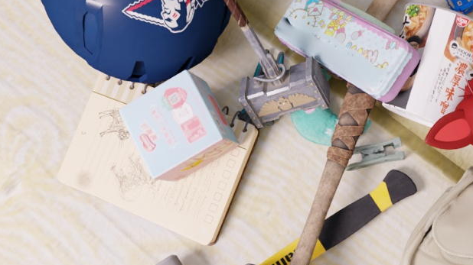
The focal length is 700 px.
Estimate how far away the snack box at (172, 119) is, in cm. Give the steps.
Endpoints: (137, 150), (218, 105)
Actual size ≈ 10.9 cm
Size in the image = √((218 − 137)² + (150 − 105)²) = 93 px
Distance = focal length × actual size ÷ size in the image = 700 × 10.9 ÷ 93 = 82.0 cm
